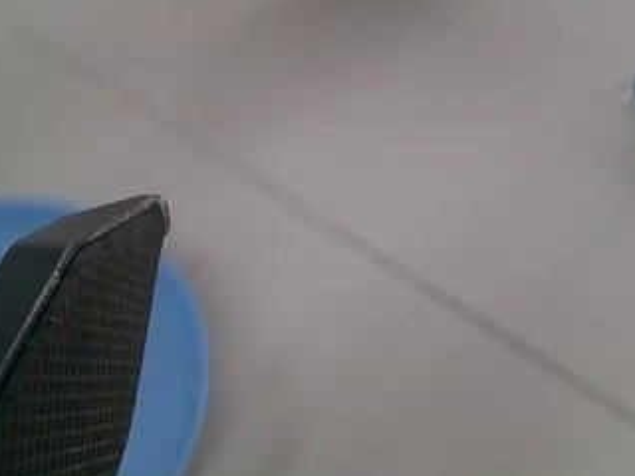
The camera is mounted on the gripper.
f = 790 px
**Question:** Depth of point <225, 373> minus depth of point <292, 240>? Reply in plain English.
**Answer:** About -6.1cm.

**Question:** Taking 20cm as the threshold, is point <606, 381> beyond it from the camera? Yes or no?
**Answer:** Yes

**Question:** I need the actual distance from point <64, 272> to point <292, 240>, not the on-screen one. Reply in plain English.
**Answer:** The distance is about 30.3cm.

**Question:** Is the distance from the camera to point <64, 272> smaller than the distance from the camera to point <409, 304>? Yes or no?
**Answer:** Yes

